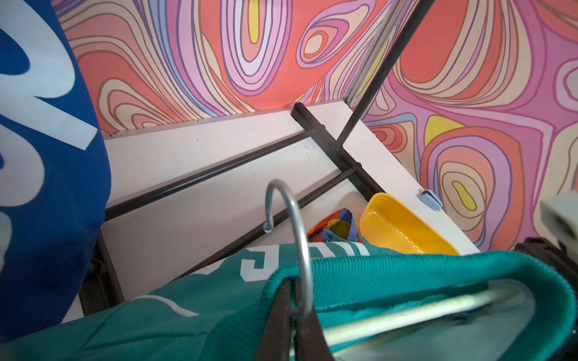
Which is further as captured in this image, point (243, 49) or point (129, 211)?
point (243, 49)

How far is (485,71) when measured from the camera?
51.0 centimetres

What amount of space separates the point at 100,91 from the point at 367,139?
723 mm

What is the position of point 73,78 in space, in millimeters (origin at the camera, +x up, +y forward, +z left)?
(84, 182, 196)

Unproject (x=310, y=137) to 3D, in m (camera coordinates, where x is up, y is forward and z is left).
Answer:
(0.117, 0.633, -0.063)

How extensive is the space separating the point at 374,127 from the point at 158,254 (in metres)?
0.796

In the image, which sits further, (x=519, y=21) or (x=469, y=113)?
(x=469, y=113)

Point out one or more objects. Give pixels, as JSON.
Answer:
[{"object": "hanger hook", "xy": [297, 212]}]

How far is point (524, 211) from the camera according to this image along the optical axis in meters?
0.517

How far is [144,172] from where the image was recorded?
418 millimetres

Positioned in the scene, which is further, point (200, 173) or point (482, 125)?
point (482, 125)

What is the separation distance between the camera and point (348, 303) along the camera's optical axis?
0.314ft

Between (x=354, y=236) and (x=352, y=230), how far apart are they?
0.010 metres

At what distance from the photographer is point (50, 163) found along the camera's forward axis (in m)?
0.164

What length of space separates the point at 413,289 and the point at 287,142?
476 millimetres

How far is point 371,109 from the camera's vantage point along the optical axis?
2.636 ft

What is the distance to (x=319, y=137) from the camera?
0.615m

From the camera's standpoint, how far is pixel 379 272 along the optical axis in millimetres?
94
